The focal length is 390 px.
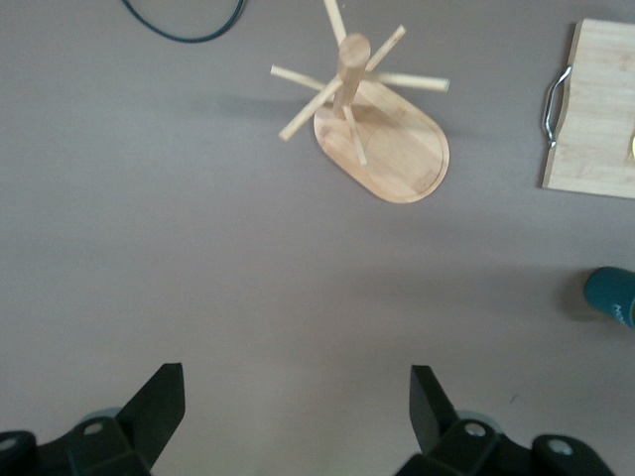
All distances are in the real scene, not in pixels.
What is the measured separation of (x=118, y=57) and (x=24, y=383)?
56.1 centimetres

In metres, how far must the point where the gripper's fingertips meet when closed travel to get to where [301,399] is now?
0.532

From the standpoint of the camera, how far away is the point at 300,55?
1.850ft

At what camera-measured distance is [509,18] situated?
1.815ft

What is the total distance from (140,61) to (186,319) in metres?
0.403

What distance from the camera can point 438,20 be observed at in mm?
555

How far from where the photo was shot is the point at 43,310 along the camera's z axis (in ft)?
2.064

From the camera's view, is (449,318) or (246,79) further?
(449,318)

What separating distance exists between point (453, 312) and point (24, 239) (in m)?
0.702

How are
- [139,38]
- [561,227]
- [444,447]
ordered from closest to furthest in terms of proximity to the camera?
[444,447] → [139,38] → [561,227]

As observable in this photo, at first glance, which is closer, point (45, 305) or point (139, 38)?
point (139, 38)

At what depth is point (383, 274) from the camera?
2.027 ft

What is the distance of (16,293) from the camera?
0.624 metres

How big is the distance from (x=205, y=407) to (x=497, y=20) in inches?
30.10

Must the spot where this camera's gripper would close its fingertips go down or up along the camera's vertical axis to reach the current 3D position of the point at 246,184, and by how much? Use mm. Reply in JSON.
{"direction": "up", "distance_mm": 151}

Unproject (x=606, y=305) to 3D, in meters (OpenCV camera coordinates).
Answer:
(0.431, 0.096, 0.574)

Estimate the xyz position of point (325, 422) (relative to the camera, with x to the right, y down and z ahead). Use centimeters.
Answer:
(0.9, 31.2, 66.2)

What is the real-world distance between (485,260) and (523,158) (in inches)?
6.58

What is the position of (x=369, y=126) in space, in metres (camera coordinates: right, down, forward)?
(0.073, -0.172, 0.570)

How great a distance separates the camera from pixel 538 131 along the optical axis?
0.580m

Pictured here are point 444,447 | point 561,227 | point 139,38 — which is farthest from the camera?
point 561,227

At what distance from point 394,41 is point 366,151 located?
7.23 inches

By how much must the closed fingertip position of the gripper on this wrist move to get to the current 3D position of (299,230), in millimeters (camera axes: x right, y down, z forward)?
(-23, -81, 442)

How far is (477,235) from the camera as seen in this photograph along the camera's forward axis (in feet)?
1.992

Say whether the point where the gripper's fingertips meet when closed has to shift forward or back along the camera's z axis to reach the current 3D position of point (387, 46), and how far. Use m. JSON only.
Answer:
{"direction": "forward", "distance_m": 0.250}

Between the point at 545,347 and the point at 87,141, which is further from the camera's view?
the point at 545,347

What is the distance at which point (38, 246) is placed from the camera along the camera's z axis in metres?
0.611
